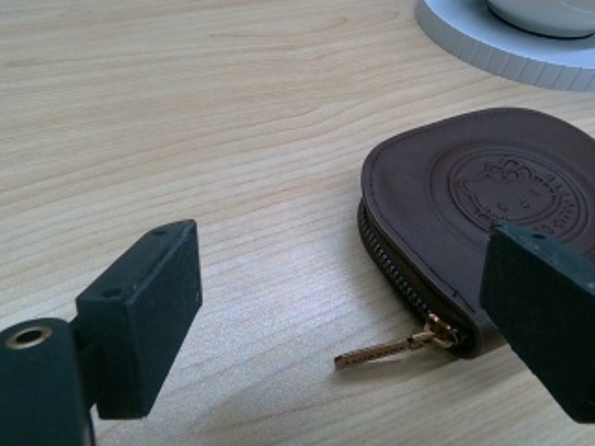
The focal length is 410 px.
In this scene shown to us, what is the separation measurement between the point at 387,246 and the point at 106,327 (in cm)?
9.6

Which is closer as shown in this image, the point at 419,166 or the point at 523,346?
the point at 523,346

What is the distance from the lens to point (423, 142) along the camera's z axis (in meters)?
0.17

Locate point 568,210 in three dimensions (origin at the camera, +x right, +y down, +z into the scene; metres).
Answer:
(0.098, -0.004, 0.143)

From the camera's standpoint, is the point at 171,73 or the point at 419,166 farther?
the point at 171,73

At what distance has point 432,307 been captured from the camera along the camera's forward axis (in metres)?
0.13

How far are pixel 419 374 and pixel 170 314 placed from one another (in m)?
0.09

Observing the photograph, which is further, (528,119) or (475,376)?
(528,119)

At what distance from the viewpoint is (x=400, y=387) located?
12.7cm

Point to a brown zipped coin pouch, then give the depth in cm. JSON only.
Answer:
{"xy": [514, 199], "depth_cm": 14.7}

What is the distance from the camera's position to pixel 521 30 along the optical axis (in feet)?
0.86

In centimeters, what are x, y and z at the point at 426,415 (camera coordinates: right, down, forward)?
(4.0, 5.9, 12.2)

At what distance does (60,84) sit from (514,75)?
265 mm

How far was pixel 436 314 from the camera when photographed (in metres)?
0.13

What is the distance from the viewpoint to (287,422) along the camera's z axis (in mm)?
119

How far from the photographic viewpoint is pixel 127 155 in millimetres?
187

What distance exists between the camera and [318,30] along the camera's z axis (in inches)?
10.80

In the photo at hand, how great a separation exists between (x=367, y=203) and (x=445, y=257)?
3.2 centimetres
